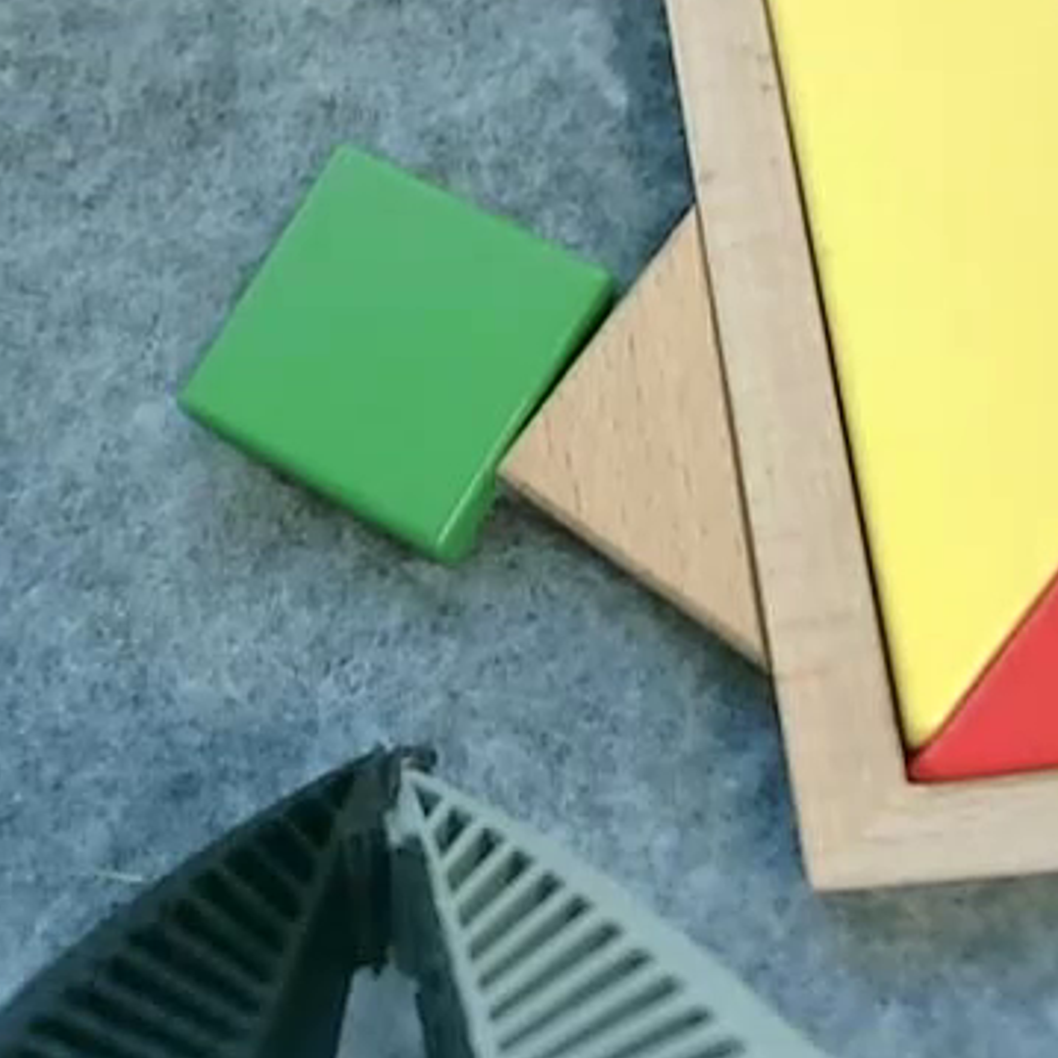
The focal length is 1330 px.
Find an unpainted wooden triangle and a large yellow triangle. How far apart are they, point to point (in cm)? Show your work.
Unpainted wooden triangle: at (646, 449), depth ≈ 13.8 cm
Large yellow triangle: at (1015, 240), depth ≈ 12.9 cm
Gap across the image ≈ 3.9 cm
Depth gap = 13.8 - 12.9 = 0.9 cm
Distance = √(gap across the image² + depth gap²) = √(3.9² + 0.9²) = 4.0 cm
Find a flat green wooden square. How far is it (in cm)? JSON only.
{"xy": [399, 340], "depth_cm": 14.5}
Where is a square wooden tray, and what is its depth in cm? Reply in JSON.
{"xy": [823, 741], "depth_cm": 12.8}
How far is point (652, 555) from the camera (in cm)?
13.6
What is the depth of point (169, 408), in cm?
16.4
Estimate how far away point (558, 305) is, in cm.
14.2
